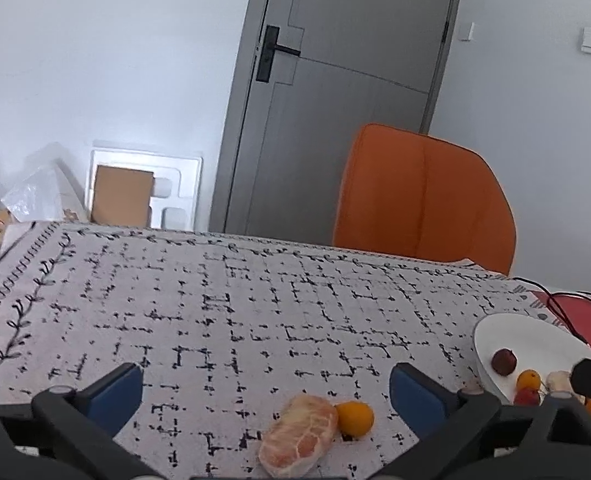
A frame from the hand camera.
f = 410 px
Which is nearer to us in this shot, the spot at (x=359, y=38) or the spot at (x=336, y=452)? The spot at (x=336, y=452) sits closer.
Distance from camera to the spot at (x=47, y=192) minus distance to the spot at (x=191, y=252): what is it (centimetres)? Depth difference is 88.5 cm.
Has the spot at (x=433, y=29) got more than 97 cm of space between it and the camera? Yes
Find the depth of the spot at (x=388, y=308). Use centimetres. That's 41.3 cm.
how far away is the spot at (x=370, y=138) from the camera in this shot
Use centimetres. Around 75.4 cm.
The spot at (x=191, y=252) and the spot at (x=388, y=308): distance (centimetres)? I get 21.8 cm.
